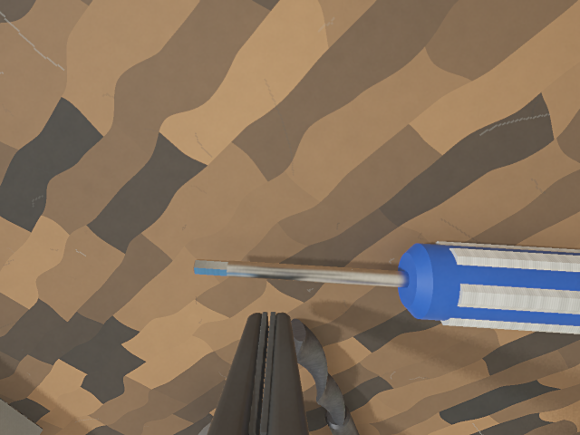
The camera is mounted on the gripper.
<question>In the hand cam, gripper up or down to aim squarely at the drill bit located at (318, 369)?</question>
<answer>down</answer>
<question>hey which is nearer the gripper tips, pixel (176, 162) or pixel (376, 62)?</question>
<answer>pixel (176, 162)</answer>
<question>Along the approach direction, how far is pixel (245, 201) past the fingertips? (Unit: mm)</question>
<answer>14</answer>
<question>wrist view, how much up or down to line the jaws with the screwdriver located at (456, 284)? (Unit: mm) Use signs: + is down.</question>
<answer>-23</answer>
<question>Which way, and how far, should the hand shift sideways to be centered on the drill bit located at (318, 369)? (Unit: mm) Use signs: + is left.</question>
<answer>-17</answer>
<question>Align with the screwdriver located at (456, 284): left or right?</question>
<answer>right</answer>
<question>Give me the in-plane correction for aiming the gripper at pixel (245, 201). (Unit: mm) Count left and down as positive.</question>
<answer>7, -35</answer>
